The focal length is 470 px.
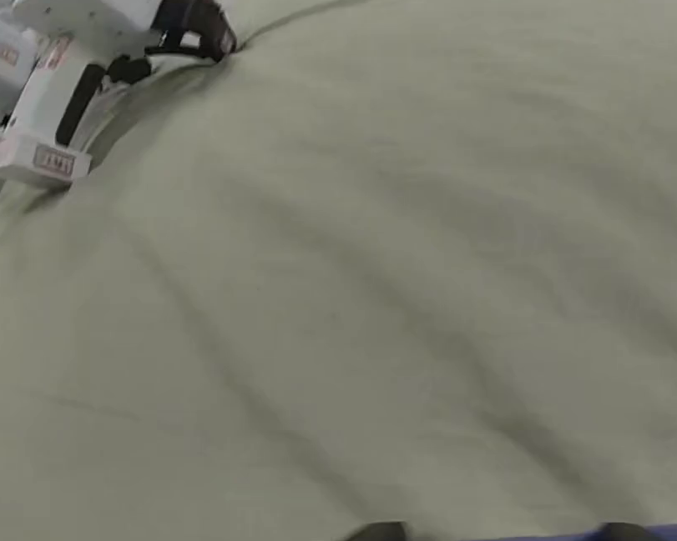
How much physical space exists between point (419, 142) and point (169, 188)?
147 mm

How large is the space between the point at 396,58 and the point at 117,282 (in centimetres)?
22.5

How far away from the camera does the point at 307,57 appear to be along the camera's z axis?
35.5cm

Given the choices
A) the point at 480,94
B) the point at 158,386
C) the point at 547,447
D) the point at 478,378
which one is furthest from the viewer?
the point at 480,94

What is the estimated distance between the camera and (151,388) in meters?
0.18

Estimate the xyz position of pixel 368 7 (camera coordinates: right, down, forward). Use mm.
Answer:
(11, -252, 418)

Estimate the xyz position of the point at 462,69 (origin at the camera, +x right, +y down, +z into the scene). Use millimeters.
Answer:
(70, -129, 278)

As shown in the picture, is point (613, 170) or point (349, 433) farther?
point (613, 170)

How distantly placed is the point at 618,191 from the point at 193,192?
217 millimetres

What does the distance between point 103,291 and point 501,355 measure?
0.20m

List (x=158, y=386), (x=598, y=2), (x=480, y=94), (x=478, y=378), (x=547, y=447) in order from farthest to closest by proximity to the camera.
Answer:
(x=598, y=2), (x=480, y=94), (x=158, y=386), (x=478, y=378), (x=547, y=447)

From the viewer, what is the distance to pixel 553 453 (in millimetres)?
114

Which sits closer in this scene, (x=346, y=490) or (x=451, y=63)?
(x=346, y=490)

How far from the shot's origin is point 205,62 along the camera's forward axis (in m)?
0.43

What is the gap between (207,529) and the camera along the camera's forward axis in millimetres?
133

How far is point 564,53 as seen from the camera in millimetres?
269

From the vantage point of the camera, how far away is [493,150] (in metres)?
0.21

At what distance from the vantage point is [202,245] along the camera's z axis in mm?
226

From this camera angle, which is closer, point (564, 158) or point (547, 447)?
point (547, 447)

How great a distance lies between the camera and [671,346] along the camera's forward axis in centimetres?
12.1

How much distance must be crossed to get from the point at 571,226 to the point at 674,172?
6.5 cm

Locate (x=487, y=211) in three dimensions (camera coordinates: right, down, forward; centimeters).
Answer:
(5.9, -2.5, 18.4)

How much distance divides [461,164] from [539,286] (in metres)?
0.08
